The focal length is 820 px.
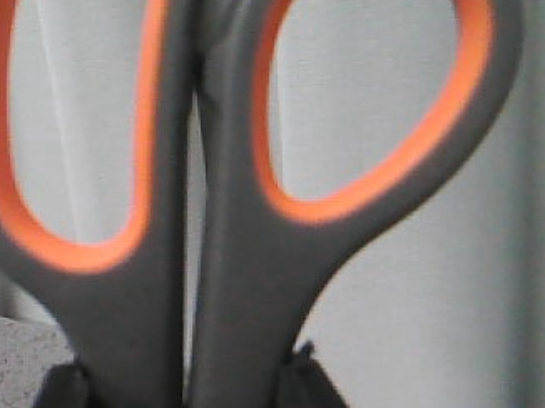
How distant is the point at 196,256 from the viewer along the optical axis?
0.529 ft

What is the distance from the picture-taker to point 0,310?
482 millimetres

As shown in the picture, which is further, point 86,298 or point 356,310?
point 356,310

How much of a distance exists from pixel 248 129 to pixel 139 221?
0.062 feet

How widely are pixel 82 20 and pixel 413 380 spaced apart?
212 millimetres

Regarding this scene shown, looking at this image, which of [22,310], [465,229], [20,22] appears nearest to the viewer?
[465,229]

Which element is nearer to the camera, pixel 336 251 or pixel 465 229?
pixel 336 251

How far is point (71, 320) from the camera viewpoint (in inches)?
4.14

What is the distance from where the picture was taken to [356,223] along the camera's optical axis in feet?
0.40

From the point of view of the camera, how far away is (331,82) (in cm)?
32.1

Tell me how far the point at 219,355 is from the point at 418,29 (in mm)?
228

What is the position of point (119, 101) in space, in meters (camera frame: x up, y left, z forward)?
(0.046, 0.068, 0.362)

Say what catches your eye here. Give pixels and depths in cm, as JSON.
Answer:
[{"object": "scissors", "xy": [196, 154], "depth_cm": 12.1}]

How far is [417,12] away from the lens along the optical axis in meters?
0.31

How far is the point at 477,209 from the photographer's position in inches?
13.22

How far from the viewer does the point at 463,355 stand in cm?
35.6

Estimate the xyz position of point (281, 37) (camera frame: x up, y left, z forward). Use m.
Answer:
(0.064, -0.003, 0.315)

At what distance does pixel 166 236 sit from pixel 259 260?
0.01 metres
